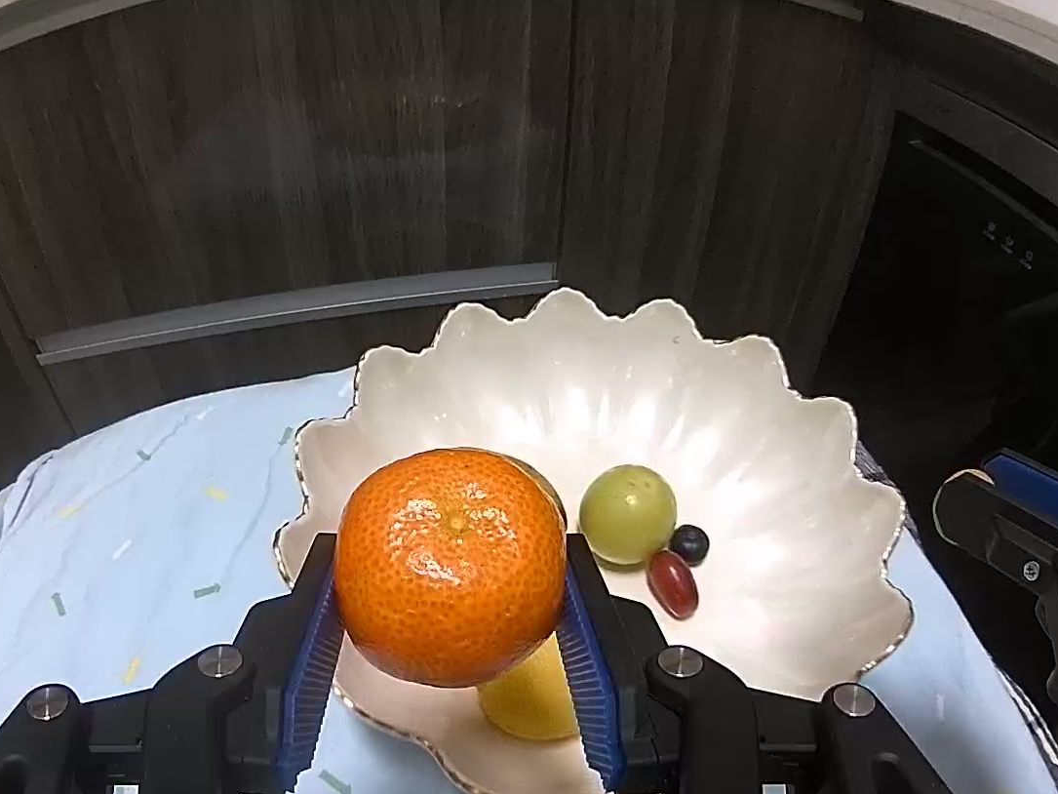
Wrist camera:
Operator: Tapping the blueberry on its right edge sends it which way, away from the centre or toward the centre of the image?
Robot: Toward the centre.
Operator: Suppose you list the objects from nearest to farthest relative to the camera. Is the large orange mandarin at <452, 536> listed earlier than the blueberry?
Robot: Yes.
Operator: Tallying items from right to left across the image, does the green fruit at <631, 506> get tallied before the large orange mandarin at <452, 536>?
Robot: Yes.
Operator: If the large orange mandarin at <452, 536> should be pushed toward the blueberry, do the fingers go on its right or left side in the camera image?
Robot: Left.
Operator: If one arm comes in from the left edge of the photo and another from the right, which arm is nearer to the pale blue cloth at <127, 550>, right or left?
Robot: Left.
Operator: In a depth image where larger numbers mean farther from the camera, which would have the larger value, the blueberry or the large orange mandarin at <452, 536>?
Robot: The blueberry.
